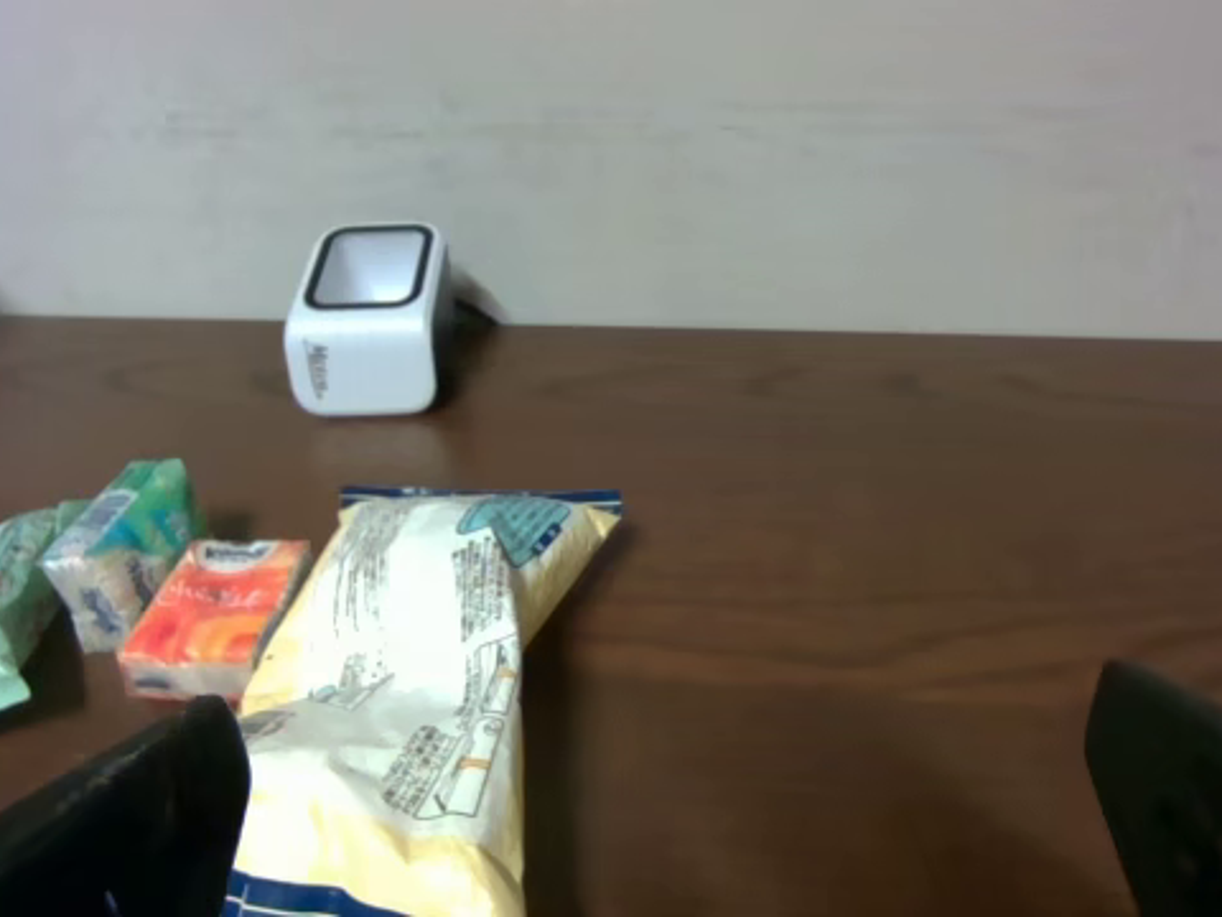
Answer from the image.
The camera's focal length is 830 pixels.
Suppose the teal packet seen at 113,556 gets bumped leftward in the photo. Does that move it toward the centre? no
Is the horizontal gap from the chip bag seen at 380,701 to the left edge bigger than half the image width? no
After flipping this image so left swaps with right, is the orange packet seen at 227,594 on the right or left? right
